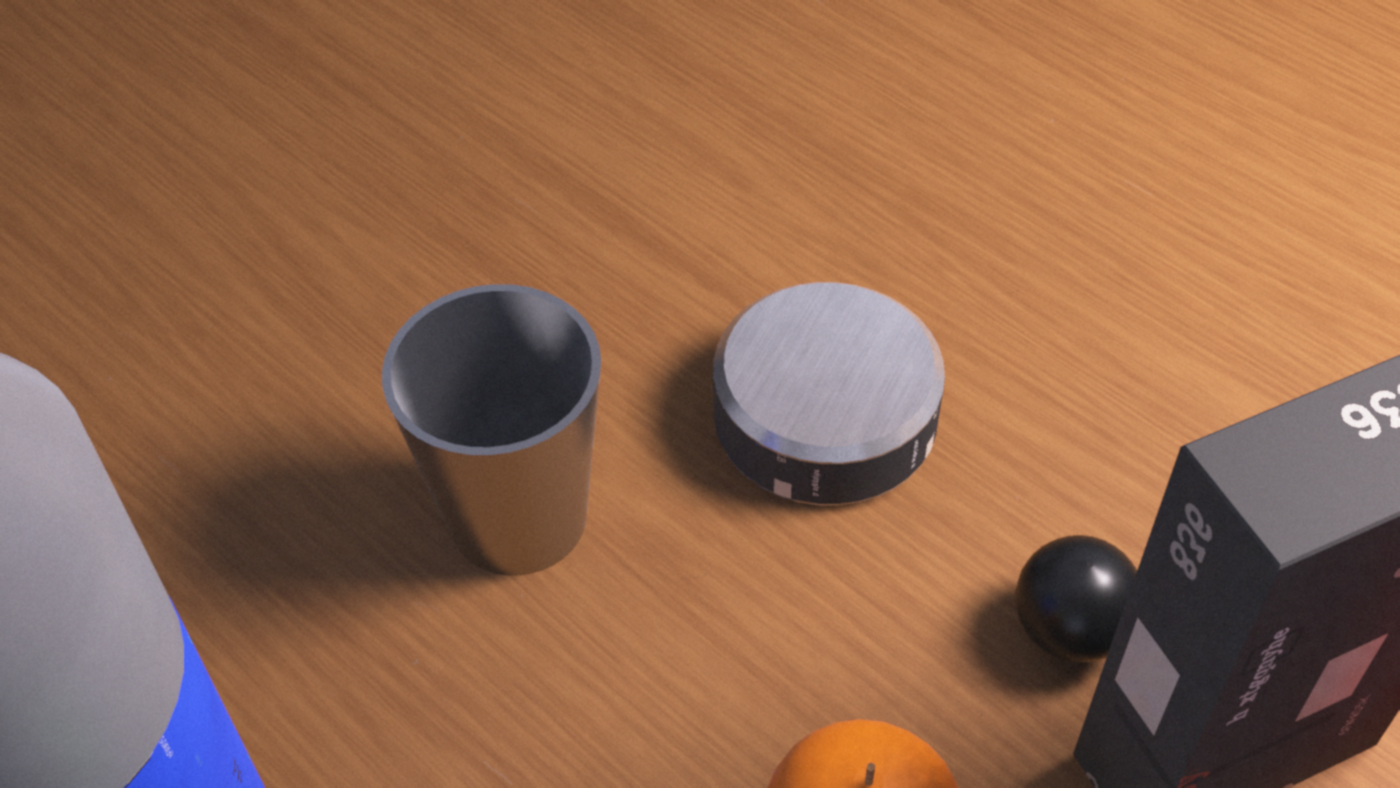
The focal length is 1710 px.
[request] distance camera the cup near 494,397
(a) 1.139 meters (b) 0.613 meters
[reply] b
[request] From the viewpoint of this shot, is the ball near 1074,596 under 0.9 meters away?
(a) Yes (b) No
[reply] a
[request] Which is further off, the surface at 130,674 or the surface at 1115,442?
(a) the surface at 1115,442 (b) the surface at 130,674
[reply] a
[request] Any idea how far the ball near 1074,596 is from the can near 827,393?
(a) 0.117 meters (b) 0.026 meters (c) 0.055 meters
[reply] a
[request] Pick the nearer of the surface at 998,397 and the surface at 1166,658.
(a) the surface at 998,397 (b) the surface at 1166,658
[reply] b
